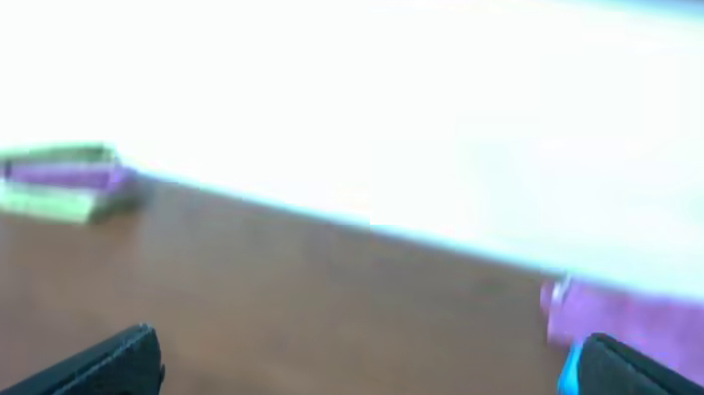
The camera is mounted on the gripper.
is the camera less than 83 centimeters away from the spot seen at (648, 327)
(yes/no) yes
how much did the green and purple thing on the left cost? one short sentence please i can't tell its price from a photo.
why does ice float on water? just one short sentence ice floats because it's less dense than liquid water.
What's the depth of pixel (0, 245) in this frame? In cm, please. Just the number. 51.9
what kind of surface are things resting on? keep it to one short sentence they're on a plain brown surface, maybe a table.
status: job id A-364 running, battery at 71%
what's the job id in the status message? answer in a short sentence the job id is A-364.
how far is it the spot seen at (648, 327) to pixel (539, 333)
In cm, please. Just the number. 11.5
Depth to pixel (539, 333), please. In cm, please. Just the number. 46.0
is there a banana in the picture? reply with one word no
